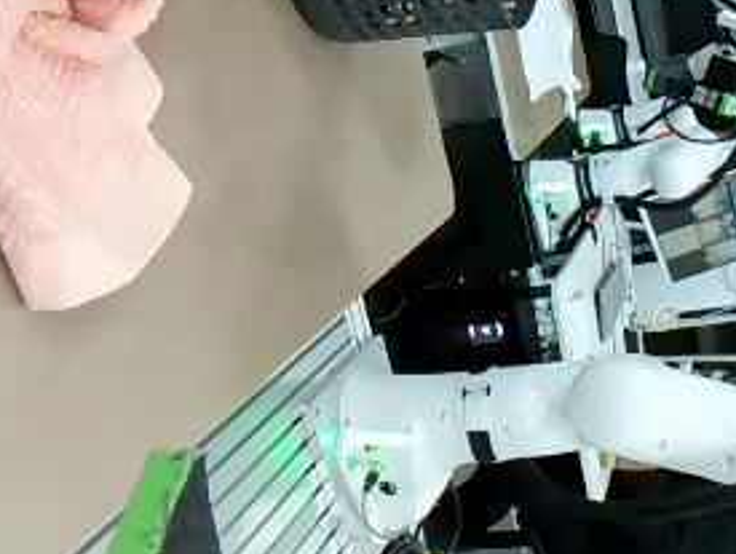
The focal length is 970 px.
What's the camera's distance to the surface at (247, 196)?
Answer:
Approximately 77.7 cm
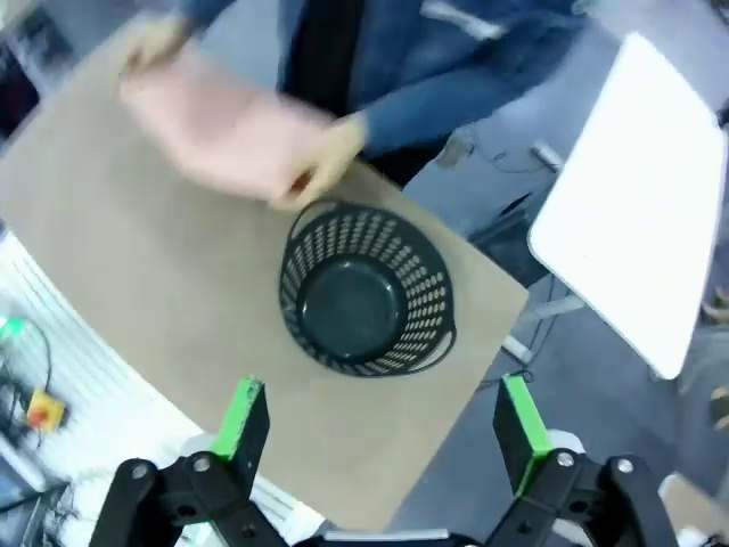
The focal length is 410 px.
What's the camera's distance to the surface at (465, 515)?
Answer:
Approximately 155.0 cm
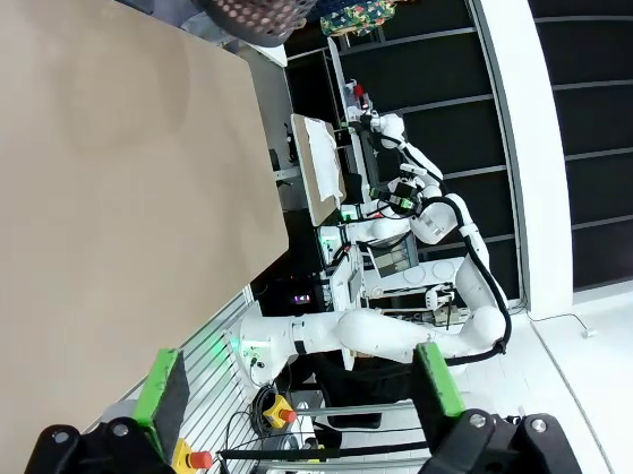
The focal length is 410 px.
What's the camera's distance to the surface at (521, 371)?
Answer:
Approximately 344.2 cm
